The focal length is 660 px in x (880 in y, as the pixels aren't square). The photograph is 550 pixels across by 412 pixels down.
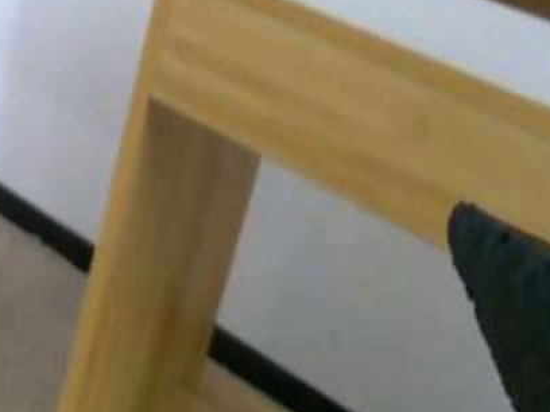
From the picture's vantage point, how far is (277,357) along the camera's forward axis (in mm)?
1208

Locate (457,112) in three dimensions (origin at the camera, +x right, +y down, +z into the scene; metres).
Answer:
(0.114, -0.045, 0.461)

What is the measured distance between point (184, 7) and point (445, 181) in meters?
0.208

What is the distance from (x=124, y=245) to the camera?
1.776 ft

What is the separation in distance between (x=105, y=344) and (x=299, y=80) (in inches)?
9.53

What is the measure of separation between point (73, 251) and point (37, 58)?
0.303 m

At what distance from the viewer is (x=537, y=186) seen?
0.454 metres

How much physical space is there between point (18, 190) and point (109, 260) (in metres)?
0.854

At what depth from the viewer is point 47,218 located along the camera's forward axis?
1.243m

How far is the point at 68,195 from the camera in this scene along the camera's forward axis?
1.247 meters

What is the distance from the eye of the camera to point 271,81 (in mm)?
488

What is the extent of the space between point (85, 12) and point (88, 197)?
0.265 m

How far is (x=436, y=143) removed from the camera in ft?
1.528

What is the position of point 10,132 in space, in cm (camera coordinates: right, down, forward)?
(-54.4, -11.6, 127.8)

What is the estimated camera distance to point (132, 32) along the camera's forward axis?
118.9 centimetres

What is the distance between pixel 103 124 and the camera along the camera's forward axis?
1219 millimetres

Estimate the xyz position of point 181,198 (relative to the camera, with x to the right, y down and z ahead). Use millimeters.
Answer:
(-93, -6, 637)
